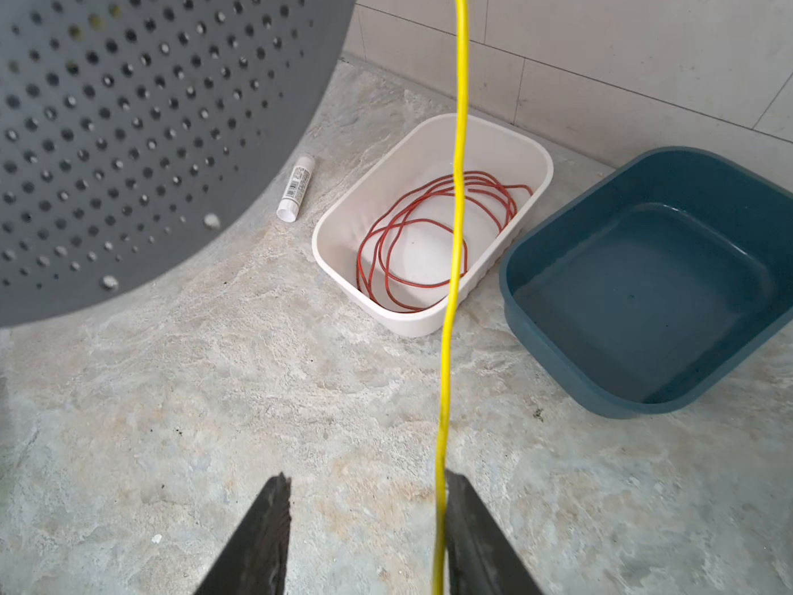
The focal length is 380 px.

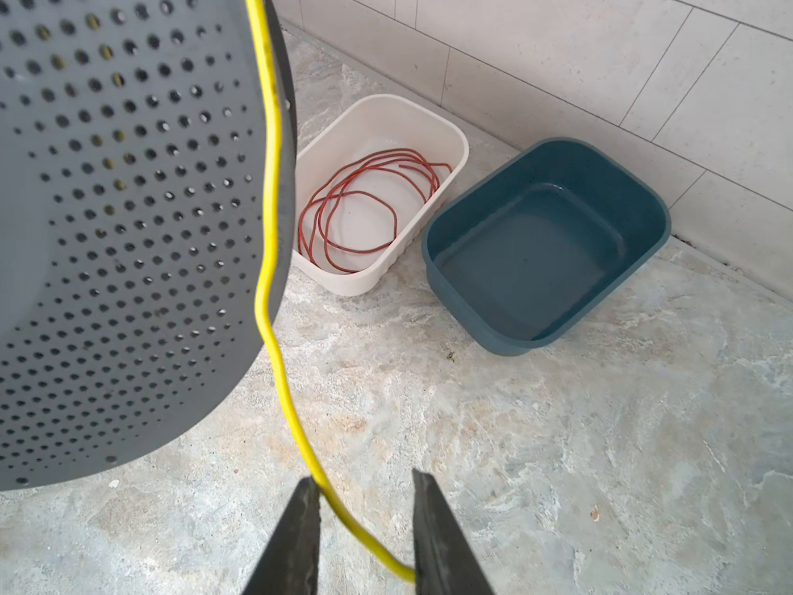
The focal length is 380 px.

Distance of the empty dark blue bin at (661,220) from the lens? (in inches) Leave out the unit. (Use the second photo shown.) 15.5
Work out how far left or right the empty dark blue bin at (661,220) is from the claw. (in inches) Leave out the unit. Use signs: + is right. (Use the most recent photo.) 12.1
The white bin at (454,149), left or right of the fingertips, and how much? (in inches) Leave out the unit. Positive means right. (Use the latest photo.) 4.5
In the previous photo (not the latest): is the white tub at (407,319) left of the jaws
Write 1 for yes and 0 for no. 0
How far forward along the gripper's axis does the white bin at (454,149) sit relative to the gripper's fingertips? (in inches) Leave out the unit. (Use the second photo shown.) 16.6
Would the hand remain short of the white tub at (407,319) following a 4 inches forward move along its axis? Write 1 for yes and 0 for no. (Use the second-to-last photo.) 1
